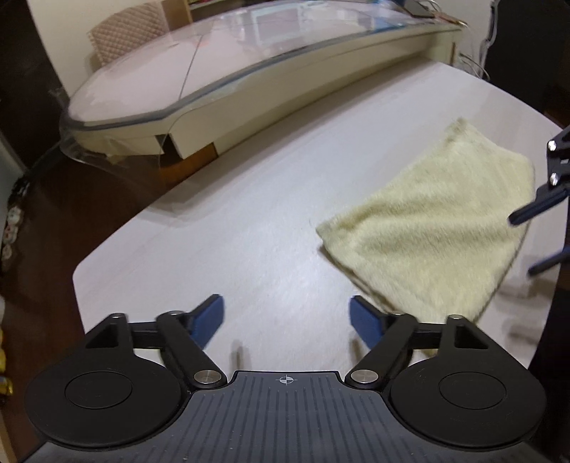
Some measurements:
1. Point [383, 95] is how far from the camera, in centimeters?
36.4 cm
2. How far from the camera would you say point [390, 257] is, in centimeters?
21.1 cm
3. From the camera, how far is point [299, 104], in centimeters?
35.0 cm
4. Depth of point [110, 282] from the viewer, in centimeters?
23.3 cm
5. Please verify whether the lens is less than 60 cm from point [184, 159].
yes
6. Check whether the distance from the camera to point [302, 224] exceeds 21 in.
no
